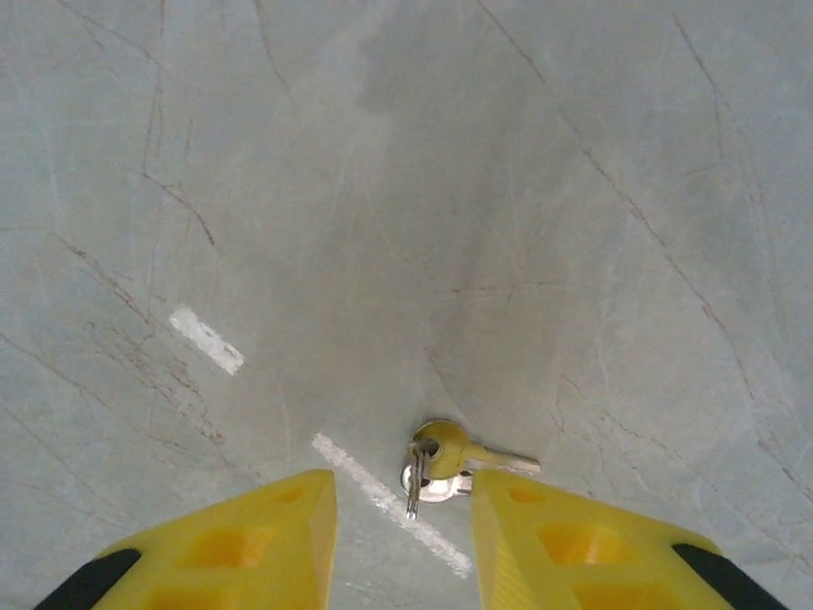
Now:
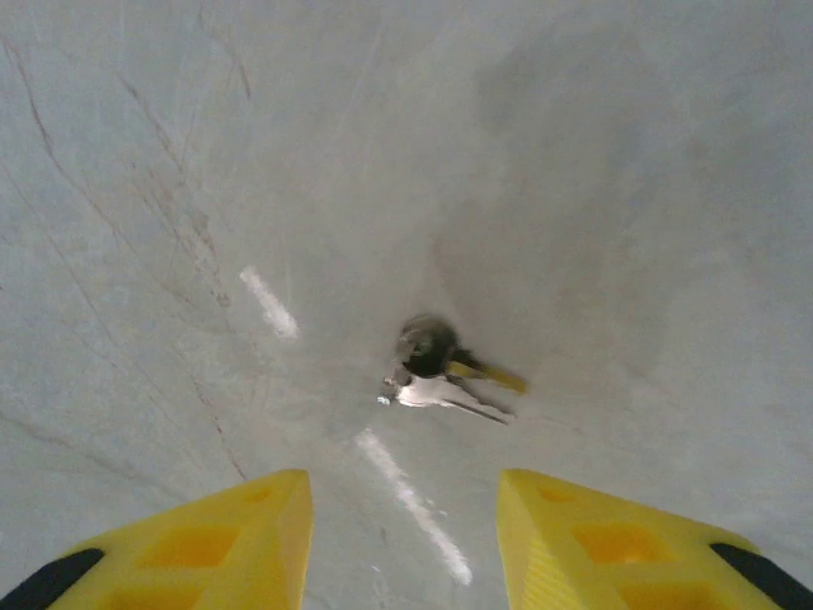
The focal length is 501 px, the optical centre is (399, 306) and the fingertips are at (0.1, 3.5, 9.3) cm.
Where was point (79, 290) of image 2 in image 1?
[49, 454]
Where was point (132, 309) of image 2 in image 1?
[115, 462]
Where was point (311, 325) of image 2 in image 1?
[316, 447]
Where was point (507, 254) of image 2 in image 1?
[503, 353]
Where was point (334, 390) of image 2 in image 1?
[349, 502]
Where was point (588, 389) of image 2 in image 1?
[596, 457]
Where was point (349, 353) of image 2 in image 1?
[359, 466]
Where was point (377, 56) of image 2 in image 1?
[345, 190]
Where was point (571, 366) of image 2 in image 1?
[577, 440]
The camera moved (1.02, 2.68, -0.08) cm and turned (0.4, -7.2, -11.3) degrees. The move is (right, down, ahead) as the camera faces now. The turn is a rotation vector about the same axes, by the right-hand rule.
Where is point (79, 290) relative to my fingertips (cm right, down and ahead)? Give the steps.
In image 1: (49, 454)
Lens distortion: small
With the camera's turn undone = (49, 454) rotated by (-0.4, 7.2, 11.3) degrees = (115, 386)
Shift in y = 386 - 290 = 96 px
Pixels from centre = 386 - 306 = 80 px
Depth = (focal length · move down - pixels from centre · move ahead) / shift = (501 · 2.68 - 80 · (-0.08)) / 96 = (1342.68 - (-6.4)) / 96 = 1349.08 / 96 = 14.1 cm
Right of the camera = (x - centre x) · depth / focal length = (79 - 399) · 14.1 / 501 = -9.0 cm
Down from the camera = (y - centre y) · depth / focal length = (290 - 306) · 14.1 / 501 = -0.5 cm
Offset = (right, down, depth) - fingertips = (-9.0, -0.5, 14.1) - (0.1, 3.5, 9.3) = (-9.1, -4.0, 4.8) cm
Between the fingers? no
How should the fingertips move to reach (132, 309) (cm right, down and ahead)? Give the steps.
In image 1: (115, 462)
Lens distortion: small
With the camera's turn undone = (115, 462) rotated by (-0.4, 7.2, 11.3) degrees = (169, 407)
Shift in y = 407 - 309 = 98 px
Pixels from centre = 407 - 306 = 101 px
Depth = (focal length · move down - pixels from centre · move ahead) / shift = (501 · 2.68 - 101 · (-0.08)) / 98 = (1342.68 - (-8.08)) / 98 = 1350.76 / 98 = 13.8 cm
Right of the camera = (x - centre x) · depth / focal length = (132 - 399) · 13.8 / 501 = -7.4 cm
Down from the camera = (y - centre y) · depth / focal length = (309 - 306) · 13.8 / 501 = 0.1 cm
Offset = (right, down, depth) - fingertips = (-7.4, 0.1, 13.8) - (0.1, 3.5, 9.3) = (-7.5, -3.4, 4.5) cm
Between the fingers? no
